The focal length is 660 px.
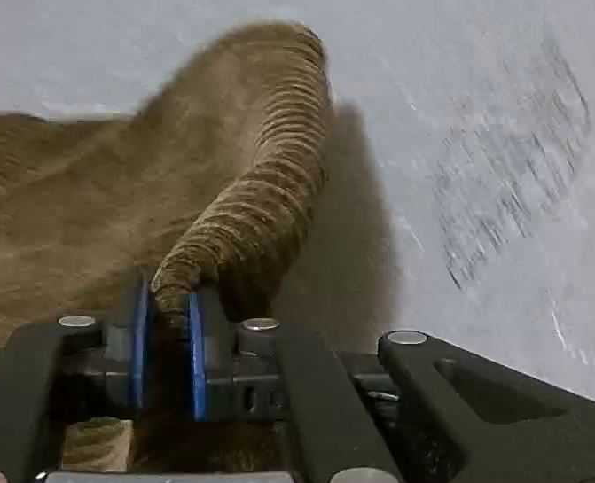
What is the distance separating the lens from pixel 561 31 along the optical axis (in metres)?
0.369

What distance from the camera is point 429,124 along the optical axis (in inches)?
13.72

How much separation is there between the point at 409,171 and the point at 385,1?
0.500 feet

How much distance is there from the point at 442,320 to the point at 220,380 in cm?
19.9

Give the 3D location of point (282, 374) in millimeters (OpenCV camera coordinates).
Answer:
(-2, 19, 92)

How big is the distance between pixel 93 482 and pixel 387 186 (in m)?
0.282

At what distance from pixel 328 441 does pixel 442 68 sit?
13.16 inches

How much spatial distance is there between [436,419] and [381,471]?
0.048 ft

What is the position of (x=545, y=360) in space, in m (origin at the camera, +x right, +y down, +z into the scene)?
(0.103, 0.051, 0.258)

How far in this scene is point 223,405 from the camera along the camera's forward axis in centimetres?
9.7

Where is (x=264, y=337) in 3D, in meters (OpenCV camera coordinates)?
(-0.005, 0.015, 0.104)

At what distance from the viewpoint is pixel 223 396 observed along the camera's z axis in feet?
0.315

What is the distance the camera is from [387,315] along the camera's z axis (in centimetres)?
28.8

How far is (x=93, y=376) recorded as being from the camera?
0.305 feet

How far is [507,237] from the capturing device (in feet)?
0.977

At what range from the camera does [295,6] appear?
0.440 meters

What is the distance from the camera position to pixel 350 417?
7.8cm

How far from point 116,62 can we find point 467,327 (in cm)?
31.1
